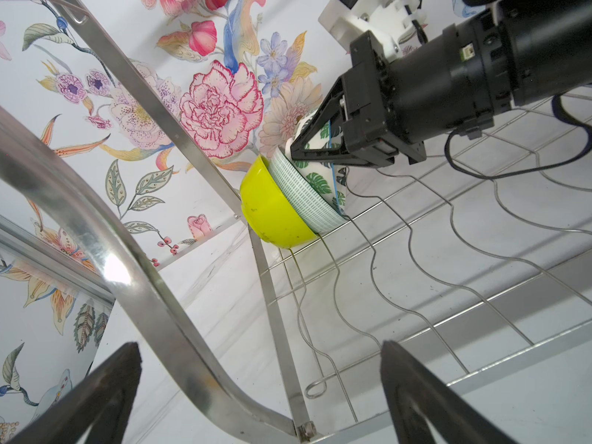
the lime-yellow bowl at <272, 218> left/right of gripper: right
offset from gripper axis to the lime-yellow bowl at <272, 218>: 1.5 cm right; 2.6 cm down
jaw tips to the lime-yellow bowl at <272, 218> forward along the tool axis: 16.1 cm
